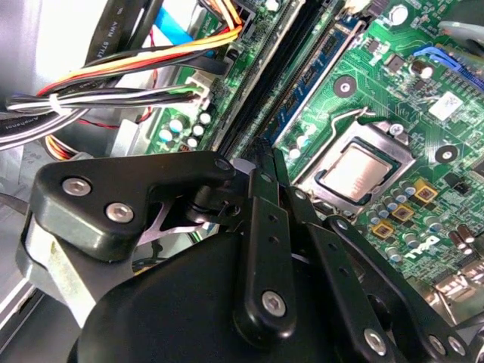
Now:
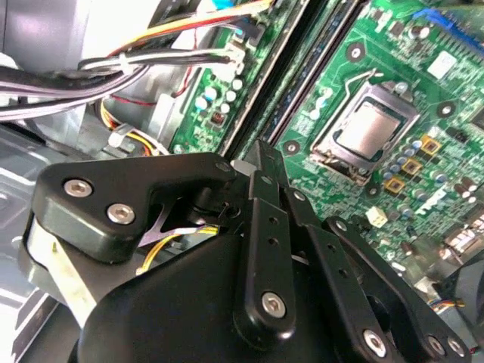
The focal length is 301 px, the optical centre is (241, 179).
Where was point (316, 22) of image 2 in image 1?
[299, 50]
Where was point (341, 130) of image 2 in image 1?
[325, 170]
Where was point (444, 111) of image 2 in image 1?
[444, 156]
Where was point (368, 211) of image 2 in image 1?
hidden
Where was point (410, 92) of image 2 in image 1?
[406, 134]
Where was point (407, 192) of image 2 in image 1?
[397, 235]
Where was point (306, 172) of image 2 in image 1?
hidden
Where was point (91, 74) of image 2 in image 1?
[20, 115]
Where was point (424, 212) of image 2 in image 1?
[414, 256]
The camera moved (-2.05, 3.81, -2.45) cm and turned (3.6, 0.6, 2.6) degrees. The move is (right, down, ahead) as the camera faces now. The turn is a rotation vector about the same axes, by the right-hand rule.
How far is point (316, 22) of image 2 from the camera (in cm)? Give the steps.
Match in image 1: (299, 50)
Lens distortion: small
With the camera's turn undone = (299, 50) rotated by (-3.6, -0.6, -2.6) degrees = (289, 70)
Disparity in y = 70 − 22 = 48 px
Pixels from centre = 70 − 179 = -109 px
Depth = (focal length × move down − pixels from centre × move ahead) ÷ disparity = (301 × 3.81 − (-109) × (-2.45)) ÷ 48 = (1146.81 − 267.05) ÷ 48 = 879.76 ÷ 48 = 18.3 cm
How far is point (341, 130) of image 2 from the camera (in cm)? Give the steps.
Match in image 1: (325, 170)
Lens distortion: small
With the camera's turn undone = (325, 170) rotated by (-3.6, -0.6, -2.6) degrees = (322, 185)
Disparity in y = 185 − 130 = 55 px
Pixels from centre = 185 − 179 = 6 px
Depth = (focal length × move down − pixels from centre × move ahead) ÷ disparity = (301 × 3.81 − 6 × (-2.45)) ÷ 55 = (1146.81 − (-14.7)) ÷ 55 = 1161.51 ÷ 55 = 21.1 cm
